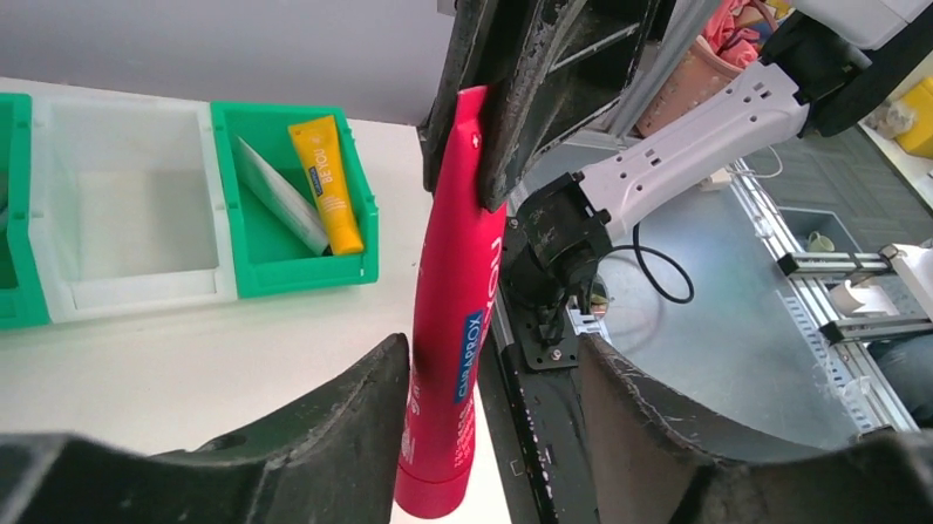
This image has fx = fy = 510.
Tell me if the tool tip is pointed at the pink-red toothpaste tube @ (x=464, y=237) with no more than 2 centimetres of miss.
no
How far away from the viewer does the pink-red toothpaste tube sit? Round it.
12 centimetres
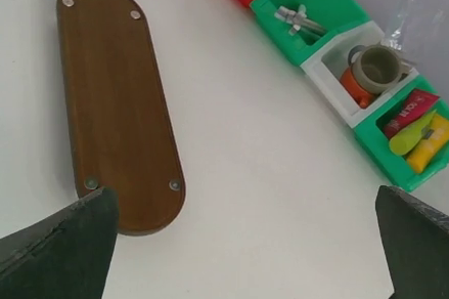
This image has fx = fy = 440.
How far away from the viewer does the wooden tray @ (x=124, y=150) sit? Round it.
41 centimetres
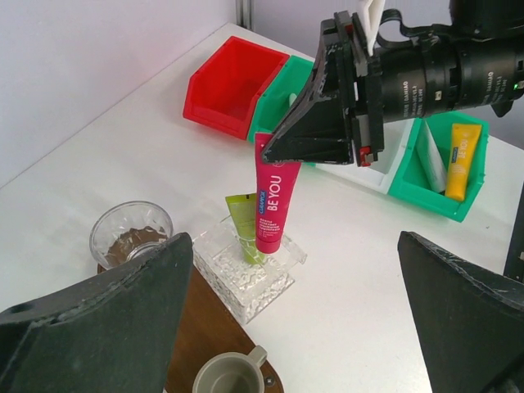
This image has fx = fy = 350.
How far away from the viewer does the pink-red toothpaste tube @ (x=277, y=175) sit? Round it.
32 centimetres
